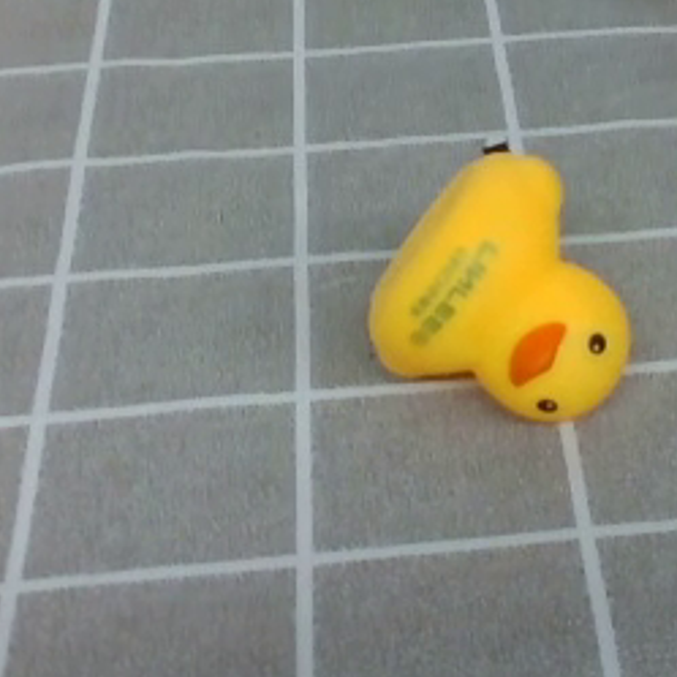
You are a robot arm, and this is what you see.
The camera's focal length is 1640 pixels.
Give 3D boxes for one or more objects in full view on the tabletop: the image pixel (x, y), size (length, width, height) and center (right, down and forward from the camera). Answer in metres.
- yellow rubber duck: [479, 286]; [0.045, 0.034, 0.040]; [0.032, -0.006, 0.303] m

